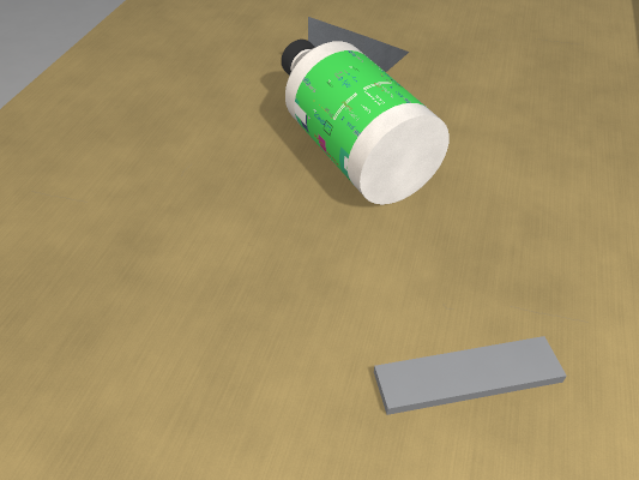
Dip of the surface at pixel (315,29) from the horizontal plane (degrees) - 90 degrees
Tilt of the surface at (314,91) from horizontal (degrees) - 53 degrees
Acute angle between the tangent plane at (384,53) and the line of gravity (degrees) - 0 degrees
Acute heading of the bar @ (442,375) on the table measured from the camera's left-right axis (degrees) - 12 degrees
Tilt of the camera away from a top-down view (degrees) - 43 degrees
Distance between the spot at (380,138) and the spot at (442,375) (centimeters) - 14.0 cm
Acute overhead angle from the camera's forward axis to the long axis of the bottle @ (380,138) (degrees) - 31 degrees
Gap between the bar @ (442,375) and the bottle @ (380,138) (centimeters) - 11.5 cm
